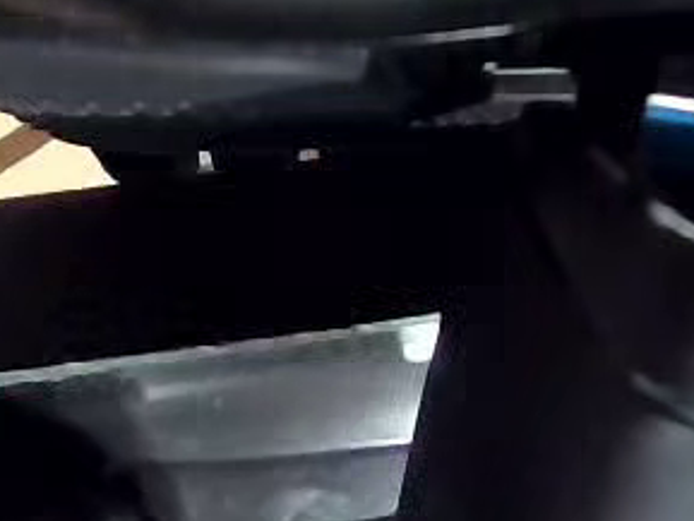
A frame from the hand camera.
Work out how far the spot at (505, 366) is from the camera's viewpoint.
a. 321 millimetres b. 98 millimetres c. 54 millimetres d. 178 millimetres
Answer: c. 54 millimetres
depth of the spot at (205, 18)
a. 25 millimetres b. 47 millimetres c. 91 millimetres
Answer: b. 47 millimetres
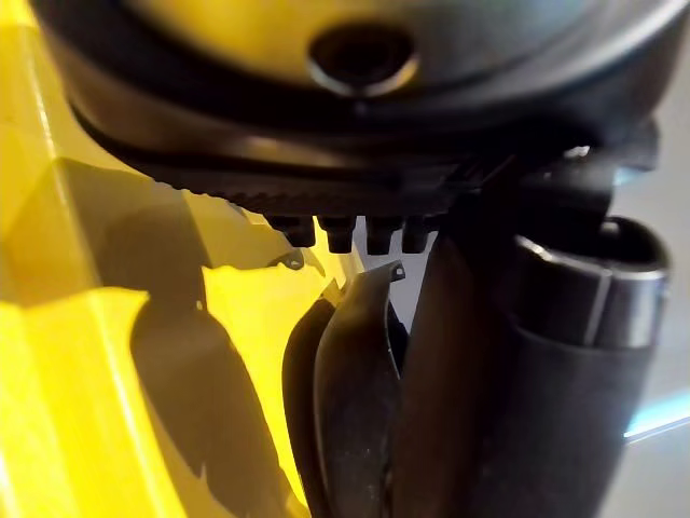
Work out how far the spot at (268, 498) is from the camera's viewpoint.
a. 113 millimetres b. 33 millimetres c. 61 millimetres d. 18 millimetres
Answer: a. 113 millimetres
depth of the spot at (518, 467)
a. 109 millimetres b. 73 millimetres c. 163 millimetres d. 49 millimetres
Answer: d. 49 millimetres
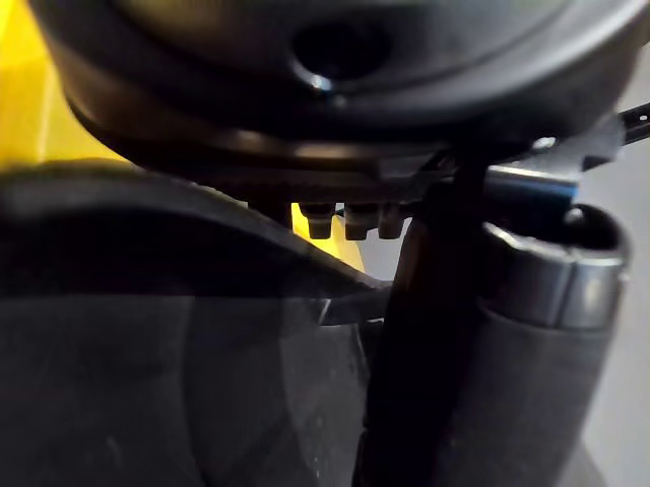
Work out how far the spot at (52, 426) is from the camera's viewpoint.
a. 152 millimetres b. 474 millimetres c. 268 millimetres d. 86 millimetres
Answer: d. 86 millimetres
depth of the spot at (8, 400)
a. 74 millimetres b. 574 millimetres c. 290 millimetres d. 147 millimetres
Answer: a. 74 millimetres
